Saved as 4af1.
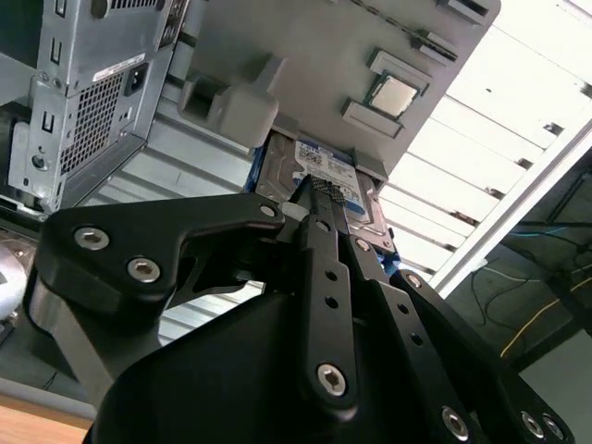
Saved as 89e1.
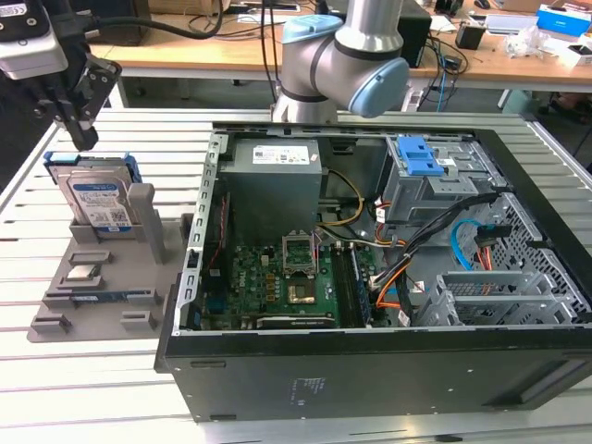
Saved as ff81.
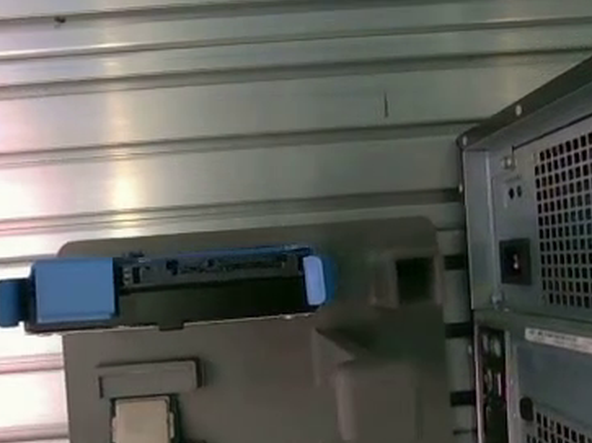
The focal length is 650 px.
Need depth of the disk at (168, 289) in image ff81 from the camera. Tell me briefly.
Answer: About 21.9 cm from the camera.
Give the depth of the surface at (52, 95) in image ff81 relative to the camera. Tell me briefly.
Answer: Estimated at 37.4 cm.
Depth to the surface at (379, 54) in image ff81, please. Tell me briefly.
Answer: It's about 39.3 cm away.
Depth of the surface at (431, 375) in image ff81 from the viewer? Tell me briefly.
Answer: It's about 37.7 cm away.
